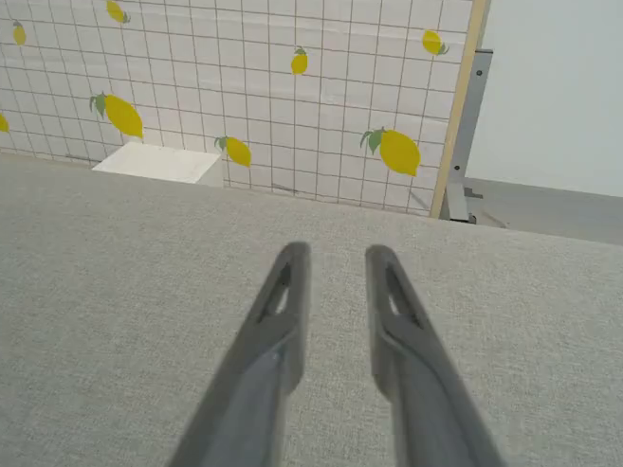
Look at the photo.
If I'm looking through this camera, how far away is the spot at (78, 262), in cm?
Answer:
33.8 centimetres
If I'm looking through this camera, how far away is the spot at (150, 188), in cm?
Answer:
44.5 centimetres
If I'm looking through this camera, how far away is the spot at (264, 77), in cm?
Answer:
87.4 centimetres
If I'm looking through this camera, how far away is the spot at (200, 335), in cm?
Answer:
28.5 centimetres
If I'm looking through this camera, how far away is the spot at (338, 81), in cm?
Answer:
84.4 centimetres
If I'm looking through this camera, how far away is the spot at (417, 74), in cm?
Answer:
80.5 centimetres
